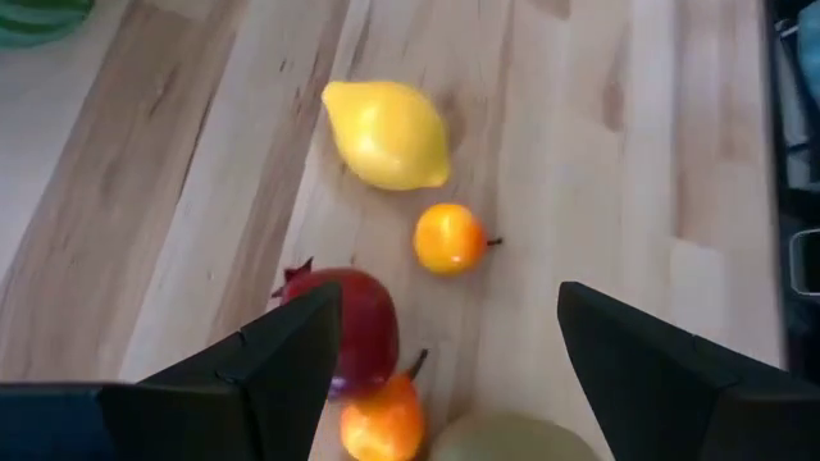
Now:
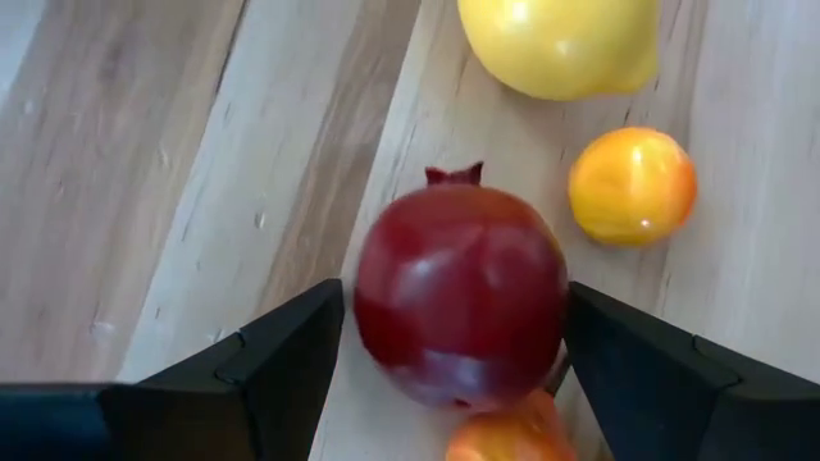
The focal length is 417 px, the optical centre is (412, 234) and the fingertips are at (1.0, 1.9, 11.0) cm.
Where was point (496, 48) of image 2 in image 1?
[358, 163]
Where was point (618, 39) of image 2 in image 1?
[424, 158]
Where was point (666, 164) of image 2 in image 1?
[463, 225]
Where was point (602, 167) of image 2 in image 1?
[428, 229]
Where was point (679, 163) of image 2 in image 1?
[470, 223]
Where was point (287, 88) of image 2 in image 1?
[227, 188]
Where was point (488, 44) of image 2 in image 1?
[353, 161]
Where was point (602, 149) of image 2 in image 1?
[429, 217]
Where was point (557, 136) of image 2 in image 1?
[407, 209]
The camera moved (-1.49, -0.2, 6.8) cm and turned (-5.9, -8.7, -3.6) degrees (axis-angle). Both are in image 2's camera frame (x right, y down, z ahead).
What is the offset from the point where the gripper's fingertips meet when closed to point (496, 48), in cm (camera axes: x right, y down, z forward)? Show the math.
Same point in image 1: (358, 163)
Lens distortion: small
Without the rotation = (358, 163) rotated by (5.9, 8.7, 3.6) degrees = (427, 117)
Disparity in x = 427 - 496 = -69 px
Pixels from centre = 427 - 412 = 15 px
Depth = (focal length × move right - pixels from centre × move ahead) / disparity = (417 × (-1.49) - 15 × 6.8) / (-69) = (-621.33 - 102) / (-69) = -723.33 / (-69) = 10.5 cm
Right of the camera = (x - centre x) × depth / focal length = (496 - 412) × 10.5 / 417 = 2.1 cm
Down from the camera = (y - centre y) × depth / focal length = (48 - 234) × 10.5 / 417 = -4.7 cm
Offset = (right, down, depth) - fingertips = (2.1, -4.7, 10.5) - (1.0, 1.9, 11.0) = (1.1, -6.6, -0.5) cm
Between the fingers? no
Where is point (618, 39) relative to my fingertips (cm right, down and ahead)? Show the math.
Same point in image 1: (424, 158)
Lens distortion: small
Without the rotation = (424, 158) rotated by (5.9, 8.7, 3.6) degrees = (496, 114)
Disparity in x = 496 - 618 = -122 px
Pixels from centre = 496 - 412 = 84 px
Depth = (focal length × move right - pixels from centre × move ahead) / disparity = (417 × (-1.49) - 84 × 6.8) / (-122) = (-621.33 - 571.2) / (-122) = -1192.53 / (-122) = 9.8 cm
Right of the camera = (x - centre x) × depth / focal length = (618 - 412) × 9.8 / 417 = 4.8 cm
Down from the camera = (y - centre y) × depth / focal length = (39 - 234) × 9.8 / 417 = -4.6 cm
Offset = (right, down, depth) - fingertips = (4.8, -4.6, 9.8) - (1.0, 1.9, 11.0) = (3.8, -6.5, -1.2) cm
Between the fingers? no
